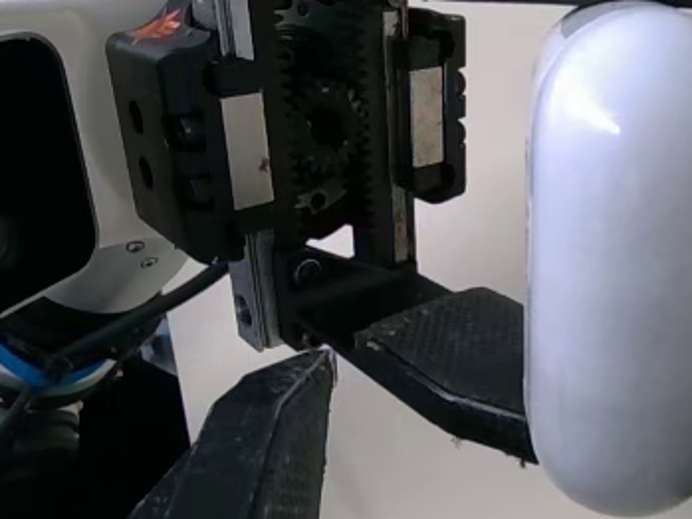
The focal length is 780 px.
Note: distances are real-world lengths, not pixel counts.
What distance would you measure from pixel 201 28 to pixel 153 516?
0.086 m

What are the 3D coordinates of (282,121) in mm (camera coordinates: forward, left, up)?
(136, 10, 23)

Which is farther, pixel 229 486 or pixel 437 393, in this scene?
pixel 437 393

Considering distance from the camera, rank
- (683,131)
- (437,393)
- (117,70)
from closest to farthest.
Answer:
(683,131) < (437,393) < (117,70)

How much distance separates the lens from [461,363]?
0.118 m

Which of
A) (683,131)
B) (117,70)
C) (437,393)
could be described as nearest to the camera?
(683,131)

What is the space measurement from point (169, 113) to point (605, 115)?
80 mm

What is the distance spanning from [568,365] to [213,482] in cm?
3.4

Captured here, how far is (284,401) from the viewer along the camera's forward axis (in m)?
0.082

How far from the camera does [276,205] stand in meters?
0.139

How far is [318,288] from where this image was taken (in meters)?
0.148

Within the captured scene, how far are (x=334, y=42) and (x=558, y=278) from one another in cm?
8.7

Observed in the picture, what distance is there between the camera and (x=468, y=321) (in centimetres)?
13.2

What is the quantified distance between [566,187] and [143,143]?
0.297ft

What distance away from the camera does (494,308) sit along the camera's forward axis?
0.445 ft

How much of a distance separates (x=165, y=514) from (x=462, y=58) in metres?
0.112

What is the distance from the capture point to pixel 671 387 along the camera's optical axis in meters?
0.067

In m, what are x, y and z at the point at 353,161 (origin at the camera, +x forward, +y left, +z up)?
(0.152, -0.002, 0.019)

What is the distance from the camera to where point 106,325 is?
0.936ft

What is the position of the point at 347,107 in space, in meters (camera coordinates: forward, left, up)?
(0.145, -0.001, 0.028)

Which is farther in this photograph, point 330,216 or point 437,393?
point 330,216

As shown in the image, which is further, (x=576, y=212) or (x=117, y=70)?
(x=117, y=70)

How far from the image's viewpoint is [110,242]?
15.1 cm
